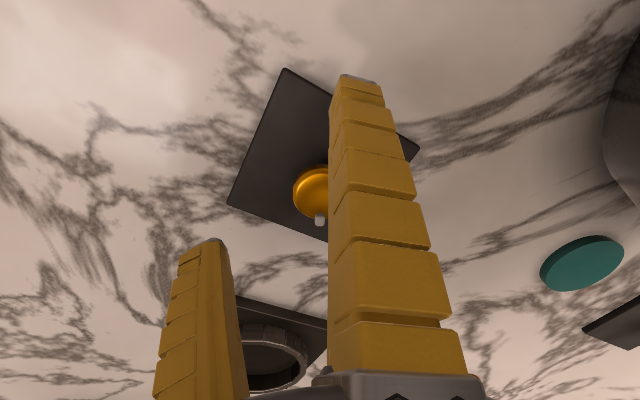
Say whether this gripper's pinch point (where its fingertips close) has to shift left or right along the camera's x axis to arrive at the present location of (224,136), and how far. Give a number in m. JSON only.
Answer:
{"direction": "left", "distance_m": 0.059}

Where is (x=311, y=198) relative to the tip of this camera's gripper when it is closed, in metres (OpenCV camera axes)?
(-0.002, -0.012, 0.013)

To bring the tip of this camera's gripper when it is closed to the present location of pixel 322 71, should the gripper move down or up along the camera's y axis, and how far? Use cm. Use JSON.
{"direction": "up", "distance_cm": 8.5}

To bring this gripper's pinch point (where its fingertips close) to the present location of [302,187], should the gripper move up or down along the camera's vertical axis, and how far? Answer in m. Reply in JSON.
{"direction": "up", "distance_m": 0.018}

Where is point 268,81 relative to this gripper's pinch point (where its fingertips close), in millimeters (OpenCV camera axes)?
(-27, -80, 8)

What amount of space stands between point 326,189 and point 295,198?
0.77 inches

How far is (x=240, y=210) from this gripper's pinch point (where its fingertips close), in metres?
0.080

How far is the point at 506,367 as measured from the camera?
36.2 centimetres

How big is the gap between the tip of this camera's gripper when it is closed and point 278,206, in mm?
53

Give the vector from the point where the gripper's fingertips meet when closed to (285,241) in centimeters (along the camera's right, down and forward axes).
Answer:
(-2.6, 2.4, 7.4)

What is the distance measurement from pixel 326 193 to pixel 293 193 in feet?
0.065

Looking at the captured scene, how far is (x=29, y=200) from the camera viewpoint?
181 mm

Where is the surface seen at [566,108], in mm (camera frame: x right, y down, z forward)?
(162, -60, 168)

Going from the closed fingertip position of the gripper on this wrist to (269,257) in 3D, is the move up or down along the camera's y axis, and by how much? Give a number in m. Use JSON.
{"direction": "down", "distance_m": 0.039}

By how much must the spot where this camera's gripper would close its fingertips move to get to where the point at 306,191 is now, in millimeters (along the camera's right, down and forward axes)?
(-5, -16, 10)

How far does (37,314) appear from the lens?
9.68 inches

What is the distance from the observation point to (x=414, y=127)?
0.553 ft

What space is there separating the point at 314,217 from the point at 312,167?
0.106 feet

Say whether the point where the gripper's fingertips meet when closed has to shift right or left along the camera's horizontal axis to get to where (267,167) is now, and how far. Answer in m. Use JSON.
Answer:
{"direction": "left", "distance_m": 0.032}

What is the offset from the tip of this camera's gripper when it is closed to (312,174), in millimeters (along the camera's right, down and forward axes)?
(-2, -26, 5)
